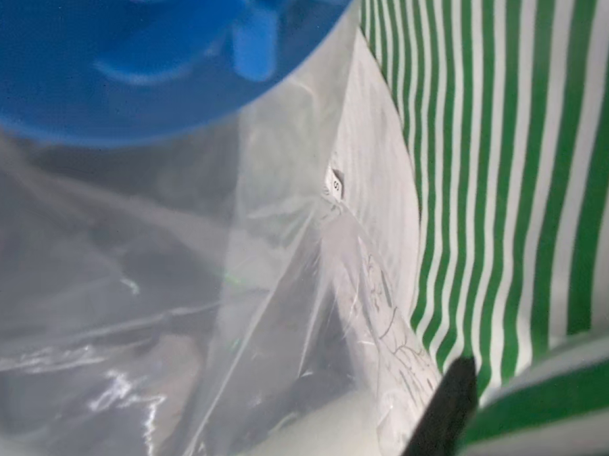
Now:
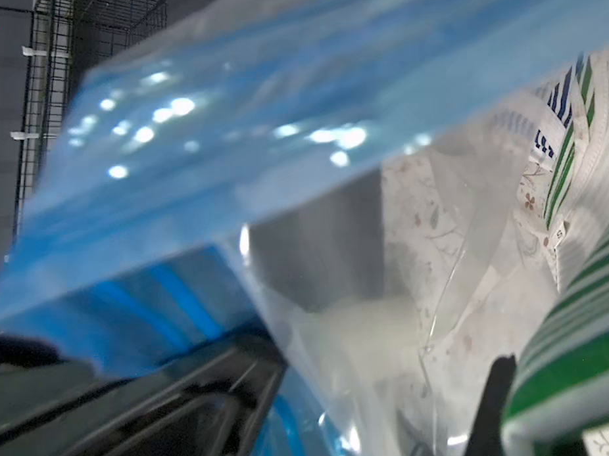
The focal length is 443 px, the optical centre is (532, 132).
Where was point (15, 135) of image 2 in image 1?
out of view
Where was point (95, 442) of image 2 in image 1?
out of view
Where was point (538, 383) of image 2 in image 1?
on the gripper
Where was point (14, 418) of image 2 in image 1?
out of view
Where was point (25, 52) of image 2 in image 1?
out of view
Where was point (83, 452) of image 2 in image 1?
out of view
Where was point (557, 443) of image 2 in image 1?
on the gripper
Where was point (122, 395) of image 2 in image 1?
out of view
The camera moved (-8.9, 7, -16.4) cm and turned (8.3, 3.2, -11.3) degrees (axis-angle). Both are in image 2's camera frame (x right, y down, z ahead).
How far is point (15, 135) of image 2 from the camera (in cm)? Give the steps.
In image 1: out of view, so can't triangulate
Depth by eye ≈ 47.8 cm
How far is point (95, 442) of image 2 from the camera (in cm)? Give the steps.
In image 1: out of view, so can't triangulate
Depth by eye ≈ 8.8 cm
